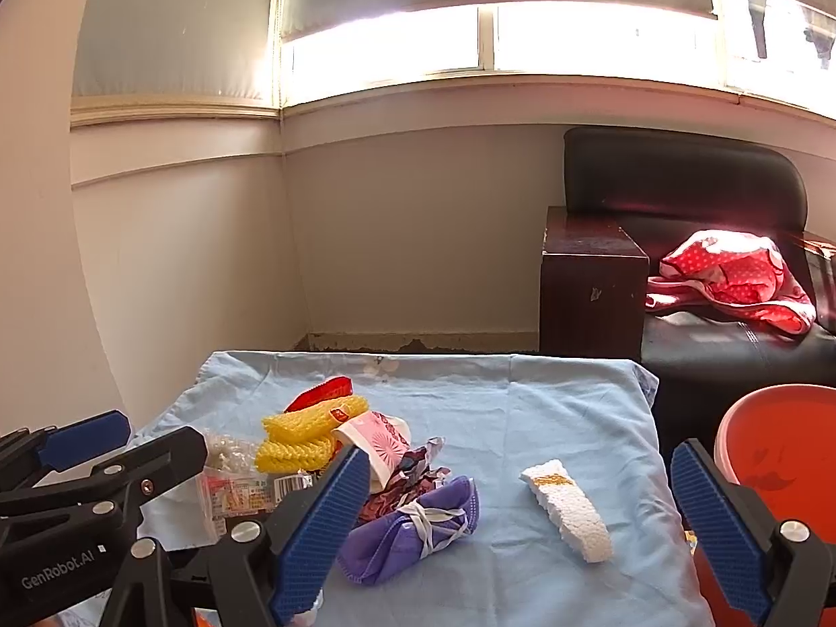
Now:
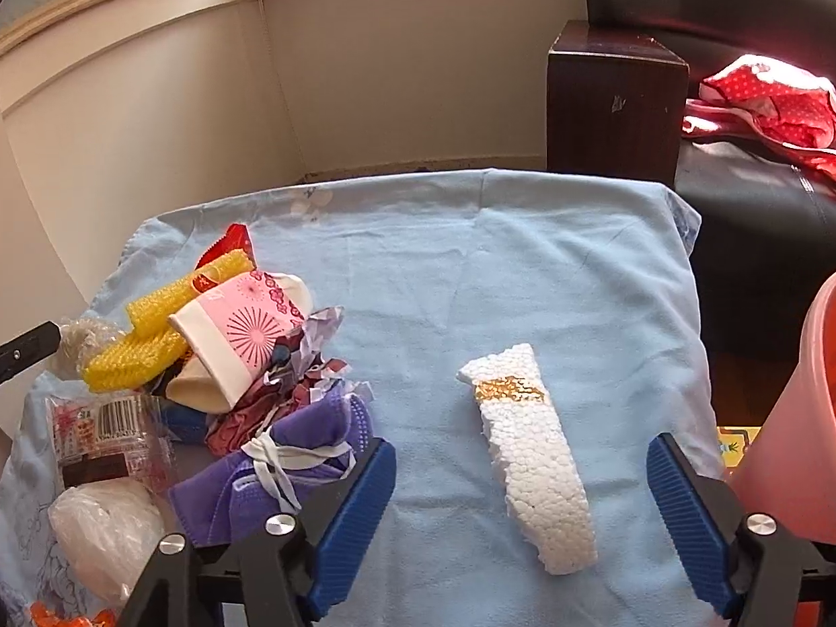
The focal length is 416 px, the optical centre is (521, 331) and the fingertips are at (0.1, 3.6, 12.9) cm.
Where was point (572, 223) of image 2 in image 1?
[572, 391]
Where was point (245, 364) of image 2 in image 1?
[387, 466]
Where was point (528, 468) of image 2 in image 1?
[571, 511]
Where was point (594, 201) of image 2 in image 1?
[585, 375]
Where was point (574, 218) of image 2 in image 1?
[574, 387]
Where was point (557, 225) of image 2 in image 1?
[563, 392]
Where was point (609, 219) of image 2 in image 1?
[596, 387]
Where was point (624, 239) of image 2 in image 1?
[607, 399]
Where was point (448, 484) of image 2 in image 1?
[522, 533]
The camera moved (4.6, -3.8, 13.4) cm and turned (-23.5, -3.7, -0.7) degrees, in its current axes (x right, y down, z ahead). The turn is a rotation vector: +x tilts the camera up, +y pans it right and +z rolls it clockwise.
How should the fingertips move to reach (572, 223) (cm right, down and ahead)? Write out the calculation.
In image 1: (572, 391)
Lens distortion: small
With the camera's turn undone = (572, 391) rotated by (23.5, 3.7, 0.7) degrees = (602, 218)
Shift in x = 602 − 572 = 30 px
Pixels from centre = 602 − 521 = 81 px
Depth = (focal length × move right − pixels from centre × move ahead) ÷ shift = (416 × 4.6 − 81 × 13.4) ÷ 30 = (1913.6 − 1085.4) ÷ 30 = 828.2 ÷ 30 = 27.6 cm
Right of the camera ≈ 3.4 cm
Down from the camera ≈ -7.4 cm
Offset = (right, down, depth) − fingertips = (3.4, -7.4, 27.6) − (0.1, 3.6, 12.9) = (3.3, -11.0, 14.7) cm
Would the fingertips close on that exact spot? no
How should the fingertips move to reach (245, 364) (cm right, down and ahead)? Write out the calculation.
In image 1: (387, 466)
Lens distortion: too large to triangulate
Estimated depth ≈ 15.2 cm
Right of the camera ≈ -12.0 cm
Down from the camera ≈ 1.5 cm
Offset = (right, down, depth) − fingertips = (-12.0, 1.5, 15.2) − (0.1, 3.6, 12.9) = (-12.1, -2.1, 2.3) cm
Would the fingertips close on that exact spot? no
